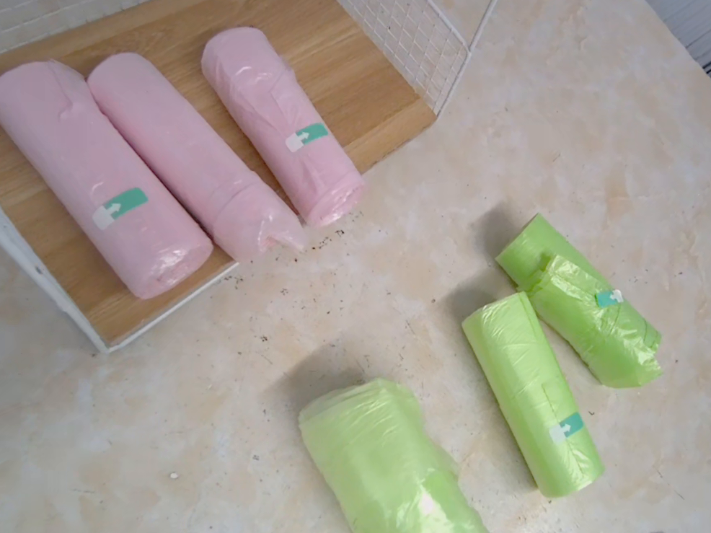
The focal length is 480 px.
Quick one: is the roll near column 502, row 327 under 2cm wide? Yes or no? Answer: No
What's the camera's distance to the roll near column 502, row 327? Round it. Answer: 33cm
